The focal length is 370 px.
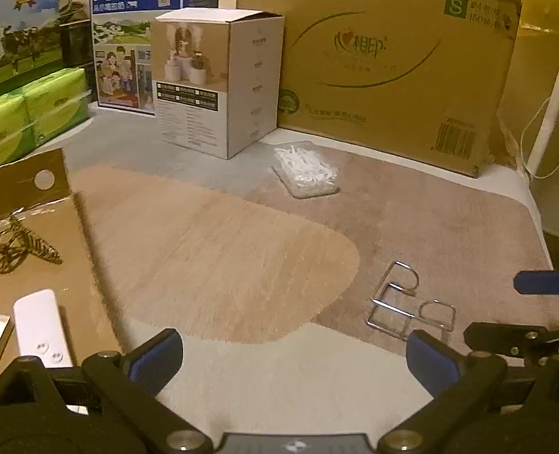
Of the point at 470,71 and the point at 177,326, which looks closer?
the point at 177,326

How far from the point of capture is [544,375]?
7.0cm

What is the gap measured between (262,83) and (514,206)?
1.271 ft

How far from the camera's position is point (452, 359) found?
9.4 cm

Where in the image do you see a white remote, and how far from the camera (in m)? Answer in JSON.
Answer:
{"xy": [41, 326], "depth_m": 0.226}

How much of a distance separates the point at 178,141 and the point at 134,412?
47.7cm

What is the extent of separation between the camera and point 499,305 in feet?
0.988

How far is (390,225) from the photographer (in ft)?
1.276

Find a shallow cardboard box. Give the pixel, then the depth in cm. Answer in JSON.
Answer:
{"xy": [31, 236], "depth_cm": 30.6}

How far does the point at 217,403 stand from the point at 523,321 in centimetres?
27.7

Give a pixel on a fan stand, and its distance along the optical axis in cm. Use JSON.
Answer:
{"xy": [555, 97], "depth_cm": 71.4}

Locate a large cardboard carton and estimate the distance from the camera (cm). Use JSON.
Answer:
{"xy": [395, 57], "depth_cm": 44.6}

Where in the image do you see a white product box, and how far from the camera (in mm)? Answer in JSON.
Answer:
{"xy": [221, 82], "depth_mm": 418}

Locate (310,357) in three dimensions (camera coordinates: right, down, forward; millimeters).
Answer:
(22, 93, 255)

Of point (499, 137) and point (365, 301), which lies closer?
point (365, 301)

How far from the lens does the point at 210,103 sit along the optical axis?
1.447 feet

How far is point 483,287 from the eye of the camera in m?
0.319

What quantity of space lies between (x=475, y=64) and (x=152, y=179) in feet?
1.430

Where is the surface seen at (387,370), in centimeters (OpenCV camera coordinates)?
(7.8, 10.4, 24.8)

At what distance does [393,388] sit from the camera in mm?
236

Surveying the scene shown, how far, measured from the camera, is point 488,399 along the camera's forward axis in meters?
0.070

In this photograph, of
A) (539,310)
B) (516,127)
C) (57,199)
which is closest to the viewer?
(539,310)
